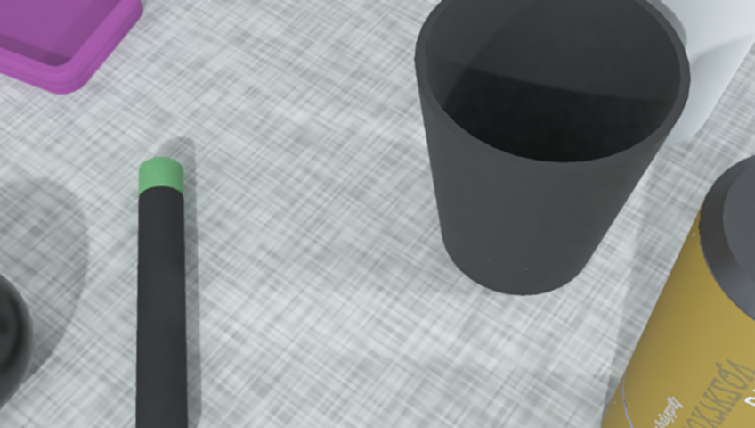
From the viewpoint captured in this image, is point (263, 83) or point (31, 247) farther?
point (263, 83)

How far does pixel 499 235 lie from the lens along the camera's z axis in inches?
12.77

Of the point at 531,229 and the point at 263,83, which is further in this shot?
the point at 263,83

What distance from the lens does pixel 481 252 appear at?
1.123ft

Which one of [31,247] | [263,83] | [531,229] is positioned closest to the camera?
[531,229]

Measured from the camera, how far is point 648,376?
0.882ft

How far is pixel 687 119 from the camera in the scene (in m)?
0.388

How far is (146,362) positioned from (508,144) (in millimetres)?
156

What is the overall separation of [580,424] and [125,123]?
8.48 inches

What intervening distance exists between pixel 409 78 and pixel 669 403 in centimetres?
20.4

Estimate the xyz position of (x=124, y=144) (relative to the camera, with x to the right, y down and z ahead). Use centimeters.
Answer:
(-10.2, -2.8, 40.4)

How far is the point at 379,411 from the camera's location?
33.9 centimetres

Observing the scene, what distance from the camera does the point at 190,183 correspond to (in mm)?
393

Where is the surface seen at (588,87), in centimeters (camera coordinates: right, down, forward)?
(7.4, -4.4, 35.2)

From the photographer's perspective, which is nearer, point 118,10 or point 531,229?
point 531,229

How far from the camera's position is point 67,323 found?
359 mm

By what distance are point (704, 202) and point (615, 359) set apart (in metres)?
0.133

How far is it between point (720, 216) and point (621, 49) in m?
0.123

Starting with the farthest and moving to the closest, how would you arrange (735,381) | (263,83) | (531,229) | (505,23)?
(263,83) → (505,23) → (531,229) → (735,381)

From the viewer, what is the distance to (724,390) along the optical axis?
23.8 cm

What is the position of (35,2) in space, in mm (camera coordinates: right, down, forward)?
(-152, -94, 446)

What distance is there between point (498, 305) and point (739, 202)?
5.80 inches

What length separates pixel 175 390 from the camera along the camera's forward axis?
32.8 cm
